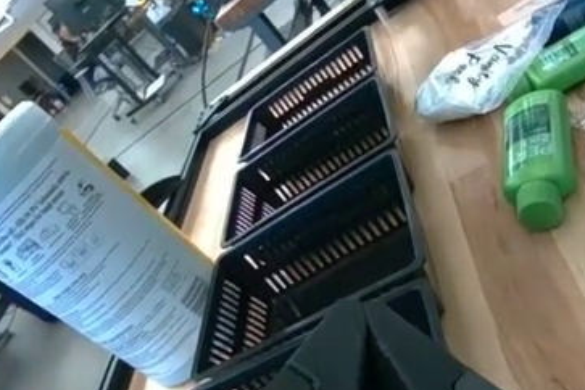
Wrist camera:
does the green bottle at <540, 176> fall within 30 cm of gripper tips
Yes
